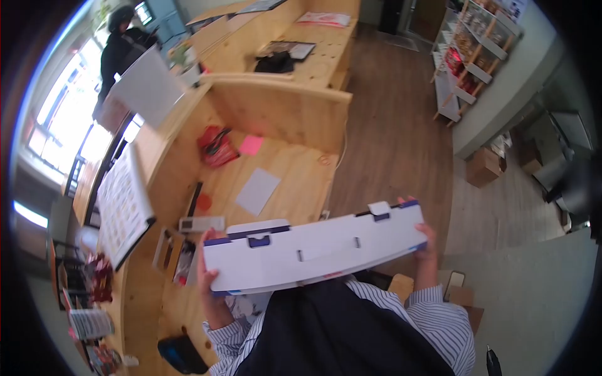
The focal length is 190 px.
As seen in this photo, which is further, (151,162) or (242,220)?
(242,220)

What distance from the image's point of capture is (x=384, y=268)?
1.20m

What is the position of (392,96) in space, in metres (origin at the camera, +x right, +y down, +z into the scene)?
(0.898, -1.092, 1.794)

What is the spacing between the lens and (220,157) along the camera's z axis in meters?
0.63

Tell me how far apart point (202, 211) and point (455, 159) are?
2.11 meters

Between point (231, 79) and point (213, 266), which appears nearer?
point (213, 266)

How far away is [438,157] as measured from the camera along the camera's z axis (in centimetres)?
160.2

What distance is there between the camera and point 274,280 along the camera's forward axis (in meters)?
0.29

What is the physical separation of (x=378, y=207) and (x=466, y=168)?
1782 mm

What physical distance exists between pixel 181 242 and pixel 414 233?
2.082ft

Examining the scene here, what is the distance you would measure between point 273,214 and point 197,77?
52.0 centimetres

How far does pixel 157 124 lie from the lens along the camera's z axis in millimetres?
404

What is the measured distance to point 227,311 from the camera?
0.32 metres

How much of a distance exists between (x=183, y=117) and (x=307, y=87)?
357 mm

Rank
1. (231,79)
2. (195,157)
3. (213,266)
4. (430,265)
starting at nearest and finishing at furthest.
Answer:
(213,266) < (430,265) < (231,79) < (195,157)

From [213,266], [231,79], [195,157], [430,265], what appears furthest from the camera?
[195,157]

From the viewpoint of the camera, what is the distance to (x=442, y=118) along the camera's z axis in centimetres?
160.3

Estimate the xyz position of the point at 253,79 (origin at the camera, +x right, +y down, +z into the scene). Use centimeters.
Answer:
(-15.7, -31.9, 44.2)

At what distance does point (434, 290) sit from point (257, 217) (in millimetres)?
551

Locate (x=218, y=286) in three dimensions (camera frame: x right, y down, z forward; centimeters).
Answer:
(-15.9, 15.7, 27.8)

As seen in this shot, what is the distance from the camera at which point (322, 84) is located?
855 millimetres

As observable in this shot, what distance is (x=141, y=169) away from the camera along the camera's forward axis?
0.36 metres
